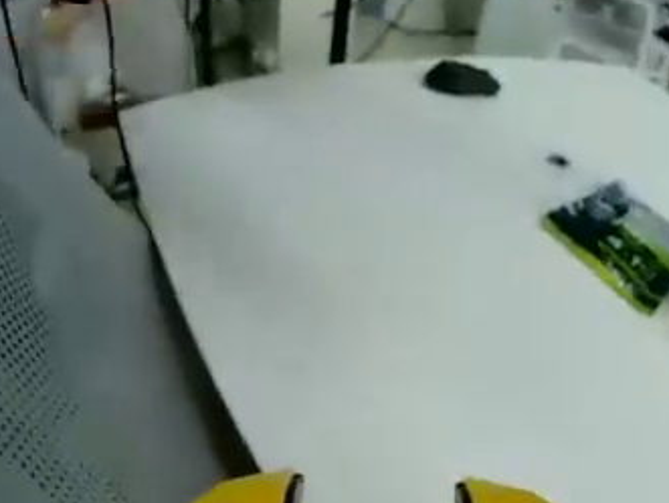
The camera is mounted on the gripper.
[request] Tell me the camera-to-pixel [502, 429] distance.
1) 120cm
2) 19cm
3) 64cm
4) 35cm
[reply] 2
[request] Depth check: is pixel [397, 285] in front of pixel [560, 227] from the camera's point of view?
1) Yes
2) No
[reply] 1
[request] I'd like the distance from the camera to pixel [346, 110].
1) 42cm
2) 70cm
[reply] 1
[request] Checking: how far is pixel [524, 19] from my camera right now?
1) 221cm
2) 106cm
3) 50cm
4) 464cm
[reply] 1
